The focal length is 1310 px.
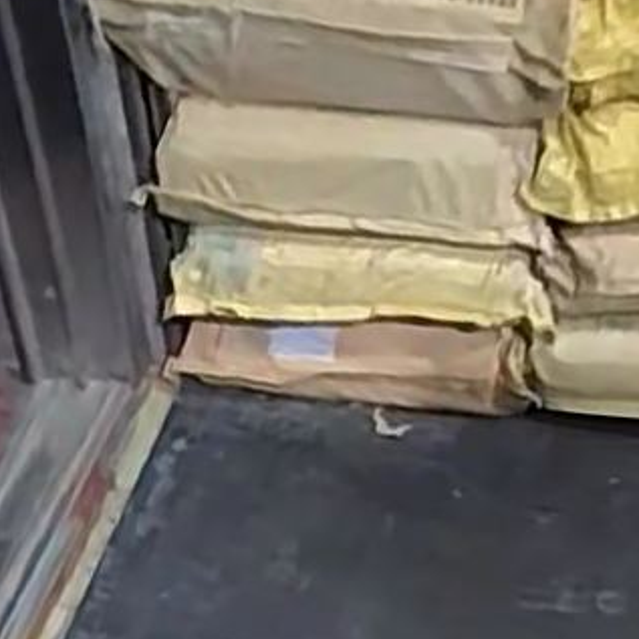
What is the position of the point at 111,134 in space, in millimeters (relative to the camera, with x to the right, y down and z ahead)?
(-220, -194, 1411)

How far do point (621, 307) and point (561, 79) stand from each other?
0.830 feet

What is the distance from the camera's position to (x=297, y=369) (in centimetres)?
151.0

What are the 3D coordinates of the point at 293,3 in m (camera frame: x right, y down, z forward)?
(-0.026, -0.304, 1.311)

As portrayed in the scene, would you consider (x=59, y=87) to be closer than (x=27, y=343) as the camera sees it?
Yes

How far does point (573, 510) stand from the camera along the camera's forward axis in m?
1.37

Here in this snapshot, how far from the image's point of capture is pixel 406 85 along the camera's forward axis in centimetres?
133.4

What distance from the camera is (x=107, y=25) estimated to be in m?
1.33

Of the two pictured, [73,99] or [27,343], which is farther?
[27,343]

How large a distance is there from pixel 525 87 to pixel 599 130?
114 millimetres

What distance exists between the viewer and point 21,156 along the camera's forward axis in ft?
4.75

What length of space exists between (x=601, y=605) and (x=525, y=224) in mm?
397

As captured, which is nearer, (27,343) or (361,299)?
(361,299)

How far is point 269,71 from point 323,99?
0.205 feet

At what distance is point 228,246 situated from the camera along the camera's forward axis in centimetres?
143.0

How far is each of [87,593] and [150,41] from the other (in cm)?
56.3

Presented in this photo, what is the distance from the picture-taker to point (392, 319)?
1427 millimetres

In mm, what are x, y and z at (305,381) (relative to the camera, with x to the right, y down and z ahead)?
(-17, 74, 1524)

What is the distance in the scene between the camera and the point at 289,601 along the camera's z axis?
1270 millimetres

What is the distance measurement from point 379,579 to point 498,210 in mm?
399

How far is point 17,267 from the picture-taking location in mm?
1516
